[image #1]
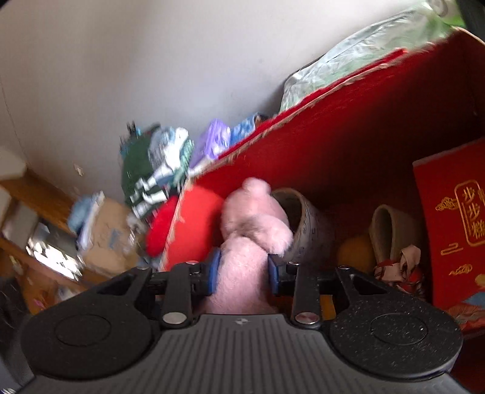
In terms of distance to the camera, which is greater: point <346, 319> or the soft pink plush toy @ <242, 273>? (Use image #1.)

soft pink plush toy @ <242, 273>

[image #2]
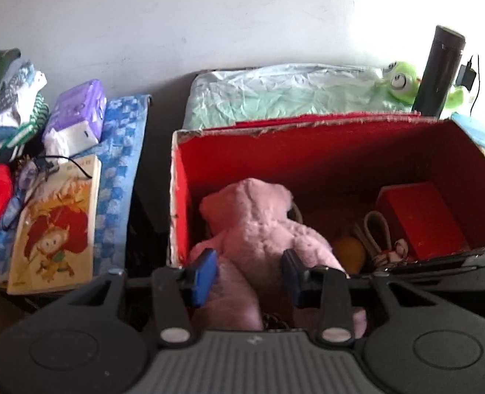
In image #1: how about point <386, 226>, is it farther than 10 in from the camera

no

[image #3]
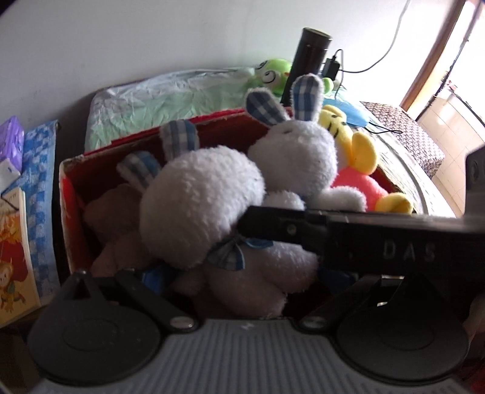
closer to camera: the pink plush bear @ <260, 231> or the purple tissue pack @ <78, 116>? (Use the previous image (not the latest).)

pink plush bear

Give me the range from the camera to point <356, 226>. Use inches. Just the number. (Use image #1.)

7.9

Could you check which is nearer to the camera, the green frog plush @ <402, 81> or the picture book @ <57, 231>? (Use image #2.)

picture book

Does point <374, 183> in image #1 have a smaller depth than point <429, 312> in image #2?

no

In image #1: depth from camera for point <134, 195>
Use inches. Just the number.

25.6

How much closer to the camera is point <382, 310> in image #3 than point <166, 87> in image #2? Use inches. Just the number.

21.5

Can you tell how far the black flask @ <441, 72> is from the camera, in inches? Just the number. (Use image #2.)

13.3

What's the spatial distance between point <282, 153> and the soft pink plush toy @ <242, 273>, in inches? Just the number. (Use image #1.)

4.5

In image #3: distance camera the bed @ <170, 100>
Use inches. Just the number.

16.8

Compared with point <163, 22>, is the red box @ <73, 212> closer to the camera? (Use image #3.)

yes

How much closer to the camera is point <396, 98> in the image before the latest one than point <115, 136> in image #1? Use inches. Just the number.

17.1

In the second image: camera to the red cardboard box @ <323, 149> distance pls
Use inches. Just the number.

9.5

